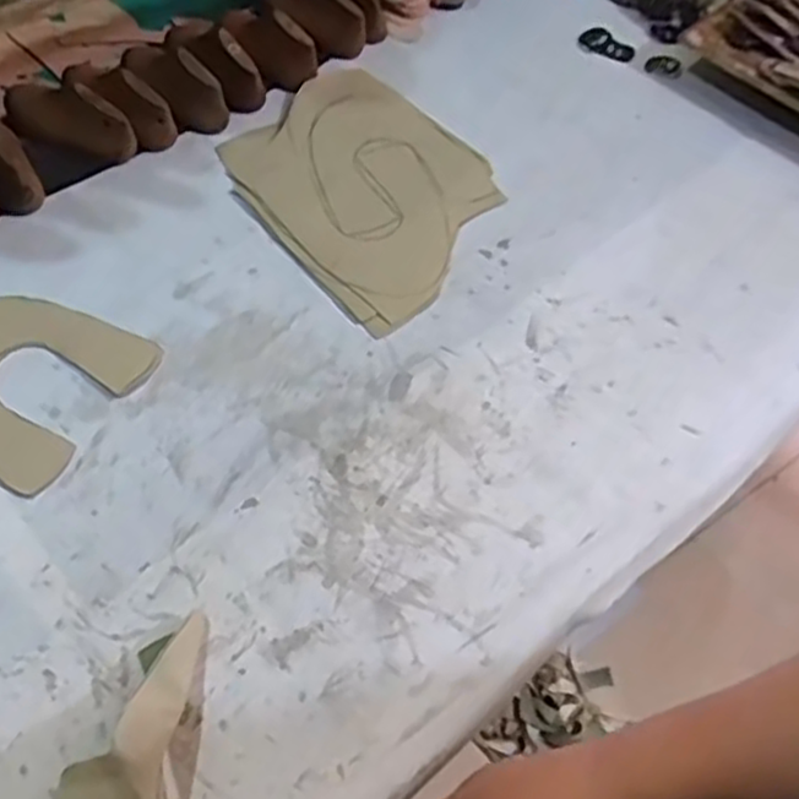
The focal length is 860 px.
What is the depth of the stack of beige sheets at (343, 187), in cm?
78.7
